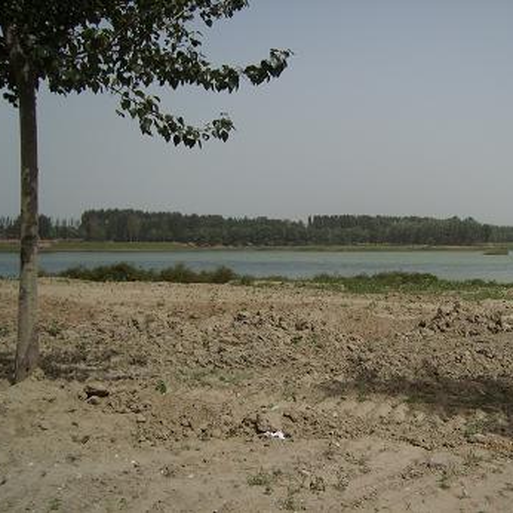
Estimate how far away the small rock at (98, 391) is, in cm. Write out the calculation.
Edge pixels: (83, 390), (110, 391)
Actual size ≈ 27.5 cm
Size in pixels = √((110 - 83)² + (391 - 390)²) = 27 px
Focal length ≈ 690 px
Depth = focal length × actual size / size in pixels = 690 × 27.5 / 27 = 702.8 cm
